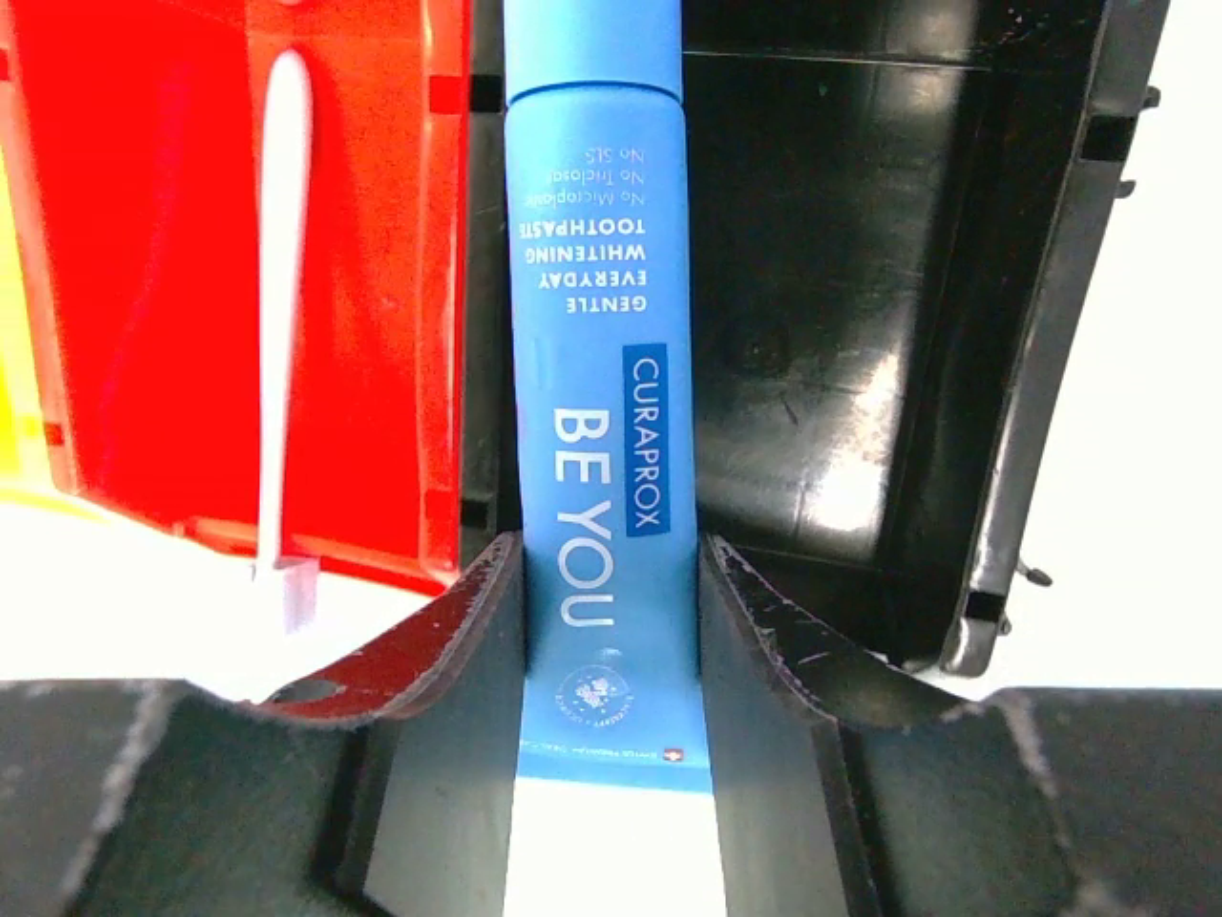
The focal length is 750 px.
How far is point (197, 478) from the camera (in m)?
0.239
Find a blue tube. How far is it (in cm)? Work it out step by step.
Location: (613, 715)
Edge pixels: (517, 397), (689, 393)
Apparent size = sqrt((689 - 517)**2 + (397 - 393)**2) = 172 px
Physical size ~ 2.9 cm
Depth = focal length * physical size / apparent size = 750 * 2.9 / 172 = 12.6 cm
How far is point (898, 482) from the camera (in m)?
0.219
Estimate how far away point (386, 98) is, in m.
0.223
